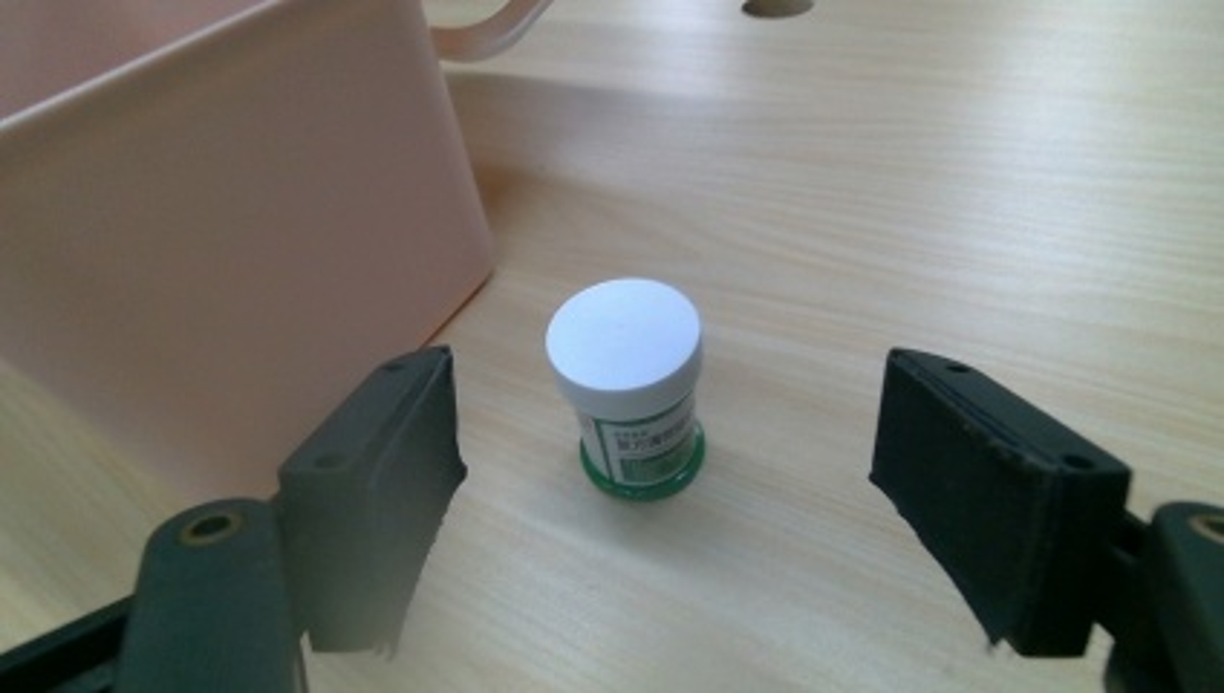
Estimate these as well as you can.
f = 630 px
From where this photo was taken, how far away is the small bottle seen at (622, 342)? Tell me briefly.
Its depth is about 6.3 inches.
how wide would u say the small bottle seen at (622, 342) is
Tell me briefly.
Approximately 1.3 inches.
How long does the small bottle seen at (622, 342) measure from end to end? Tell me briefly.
close to 2.5 inches
